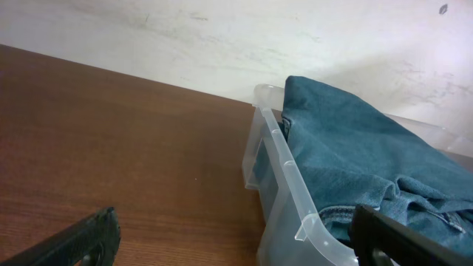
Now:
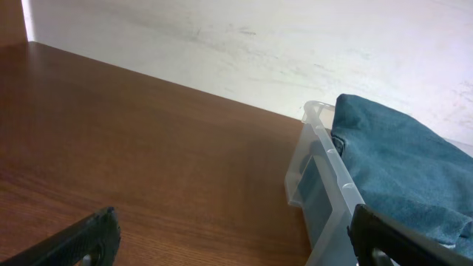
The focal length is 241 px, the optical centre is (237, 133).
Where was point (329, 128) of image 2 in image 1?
[280, 110]
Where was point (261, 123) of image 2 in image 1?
[219, 110]
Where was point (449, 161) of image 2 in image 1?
[388, 134]
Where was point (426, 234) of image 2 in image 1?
[356, 201]
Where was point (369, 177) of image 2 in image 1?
[311, 154]
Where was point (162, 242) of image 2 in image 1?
hidden
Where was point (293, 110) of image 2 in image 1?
[249, 95]
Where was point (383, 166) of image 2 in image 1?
[327, 143]
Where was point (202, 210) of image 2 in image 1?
[155, 202]
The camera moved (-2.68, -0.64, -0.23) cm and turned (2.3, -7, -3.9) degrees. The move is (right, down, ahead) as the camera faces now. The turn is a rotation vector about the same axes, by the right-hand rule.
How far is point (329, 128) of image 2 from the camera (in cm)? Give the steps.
Match in image 1: (280, 110)
Lens distortion: small
Without the rotation = (280, 110) rotated by (-2.3, 7, 3.9) degrees = (312, 123)
Disparity in x = 312 - 329 = -17 px
Pixels from centre = 312 - 237 = 75 px
Depth = (focal length * move right - pixels from centre * move ahead) / disparity = (241 * (-2.68) - 75 * (-0.23)) / (-17) = (-645.88 - (-17.25)) / (-17) = -628.63 / (-17) = 37.0 cm
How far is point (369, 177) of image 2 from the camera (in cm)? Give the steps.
Match in image 1: (311, 154)
Lens distortion: small
Without the rotation = (311, 154) rotated by (-2.3, 7, 3.9) degrees = (343, 171)
Disparity in x = 343 - 369 = -26 px
Pixels from centre = 343 - 237 = 106 px
Depth = (focal length * move right - pixels from centre * move ahead) / disparity = (241 * (-2.68) - 106 * (-0.23)) / (-26) = (-645.88 - (-24.38)) / (-26) = -621.5 / (-26) = 23.9 cm
